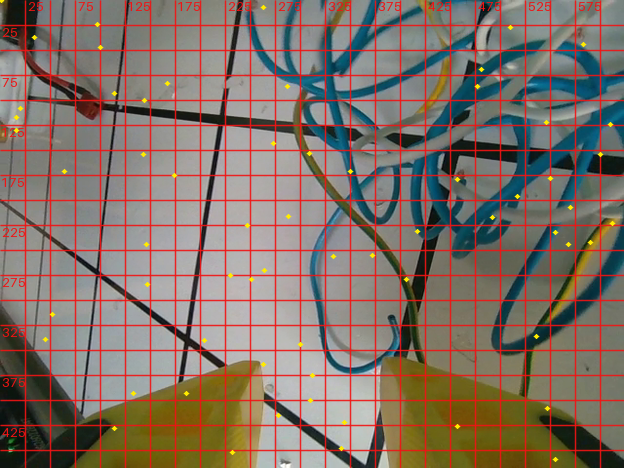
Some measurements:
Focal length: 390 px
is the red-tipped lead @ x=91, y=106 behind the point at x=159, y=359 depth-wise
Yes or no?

yes

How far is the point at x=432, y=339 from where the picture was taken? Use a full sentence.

From the lens, the point at x=432, y=339 is about 10.5 centimetres away.

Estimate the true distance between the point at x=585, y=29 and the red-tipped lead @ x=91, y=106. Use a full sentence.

The Euclidean distance from the point at x=585, y=29 to the red-tipped lead @ x=91, y=106 measures 24.1 centimetres.

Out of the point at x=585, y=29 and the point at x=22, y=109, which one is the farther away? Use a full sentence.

For the point at x=585, y=29 versus the point at x=22, y=109, the deeper object is the point at x=22, y=109.

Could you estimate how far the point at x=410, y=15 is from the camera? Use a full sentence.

Seen from the camera, the point at x=410, y=15 lies at a depth of 10.9 centimetres.

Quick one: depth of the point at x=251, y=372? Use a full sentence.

The range from the camera to the point at x=251, y=372 is 8.1 centimetres.

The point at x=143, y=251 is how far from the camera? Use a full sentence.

From where the picture was taken, the point at x=143, y=251 is about 20.2 centimetres away.

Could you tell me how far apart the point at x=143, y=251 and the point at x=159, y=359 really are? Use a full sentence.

The estimated distance from the point at x=159, y=359 to the point at x=143, y=251 is 5.6 centimetres.

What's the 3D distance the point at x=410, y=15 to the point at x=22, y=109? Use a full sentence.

From the point at x=410, y=15 to the point at x=22, y=109 it is 34.1 centimetres.

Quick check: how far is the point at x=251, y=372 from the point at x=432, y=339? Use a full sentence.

The estimated distance from the point at x=432, y=339 to the point at x=251, y=372 is 5.2 centimetres.

